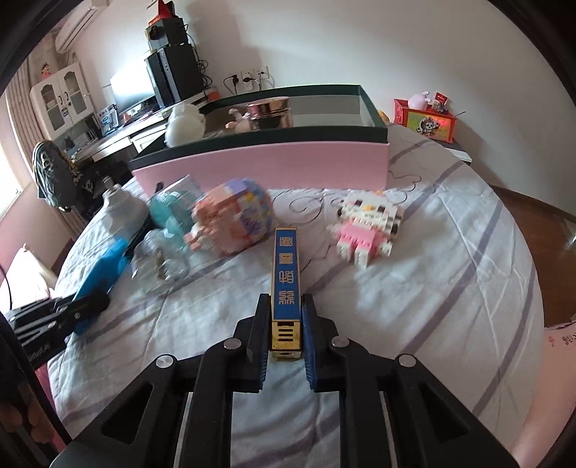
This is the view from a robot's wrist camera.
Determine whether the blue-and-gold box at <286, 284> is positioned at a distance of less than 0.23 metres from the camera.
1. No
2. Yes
2
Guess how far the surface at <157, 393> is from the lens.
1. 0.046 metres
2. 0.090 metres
1
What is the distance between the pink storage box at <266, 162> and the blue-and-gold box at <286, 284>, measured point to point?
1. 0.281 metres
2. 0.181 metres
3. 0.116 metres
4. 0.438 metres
3
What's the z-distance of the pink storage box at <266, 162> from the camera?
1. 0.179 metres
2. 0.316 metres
1
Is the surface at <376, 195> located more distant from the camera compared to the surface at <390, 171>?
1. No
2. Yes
1
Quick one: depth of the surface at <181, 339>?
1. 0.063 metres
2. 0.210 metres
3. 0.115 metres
3
